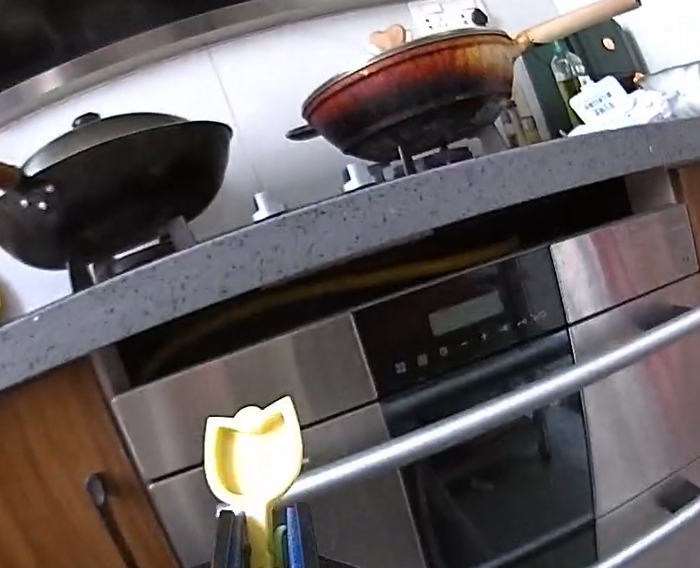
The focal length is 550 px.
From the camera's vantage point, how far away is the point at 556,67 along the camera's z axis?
2.843 ft

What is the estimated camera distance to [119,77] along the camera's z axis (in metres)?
0.904

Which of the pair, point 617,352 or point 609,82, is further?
point 609,82

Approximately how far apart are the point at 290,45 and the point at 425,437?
0.829 meters

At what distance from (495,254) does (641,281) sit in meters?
0.163

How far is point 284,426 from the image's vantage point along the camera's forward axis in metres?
0.130

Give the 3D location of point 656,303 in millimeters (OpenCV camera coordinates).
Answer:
(313, 5, 496)

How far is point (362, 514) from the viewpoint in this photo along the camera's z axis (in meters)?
0.430

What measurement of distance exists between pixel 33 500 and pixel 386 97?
57.5 cm

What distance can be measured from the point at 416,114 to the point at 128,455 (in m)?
0.510

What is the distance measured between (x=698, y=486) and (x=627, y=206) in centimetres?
33.6

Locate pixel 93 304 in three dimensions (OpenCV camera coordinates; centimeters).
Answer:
(-17.7, 1.0, 35.2)

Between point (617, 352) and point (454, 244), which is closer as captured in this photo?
point (617, 352)

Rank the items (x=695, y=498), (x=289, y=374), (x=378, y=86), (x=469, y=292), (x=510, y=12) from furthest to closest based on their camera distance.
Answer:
1. (x=510, y=12)
2. (x=378, y=86)
3. (x=695, y=498)
4. (x=469, y=292)
5. (x=289, y=374)

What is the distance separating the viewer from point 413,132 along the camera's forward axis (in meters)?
0.680

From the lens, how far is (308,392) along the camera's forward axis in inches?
16.40

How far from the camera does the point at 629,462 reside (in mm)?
497

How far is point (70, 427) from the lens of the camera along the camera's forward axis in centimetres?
37.3

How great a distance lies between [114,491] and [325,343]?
0.206m

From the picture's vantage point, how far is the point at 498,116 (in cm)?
72.2

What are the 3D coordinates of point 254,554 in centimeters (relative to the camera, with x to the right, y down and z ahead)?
(-1.9, 5.7, 10.4)

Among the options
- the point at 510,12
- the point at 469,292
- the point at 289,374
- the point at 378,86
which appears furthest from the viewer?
the point at 510,12

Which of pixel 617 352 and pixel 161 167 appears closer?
pixel 617 352
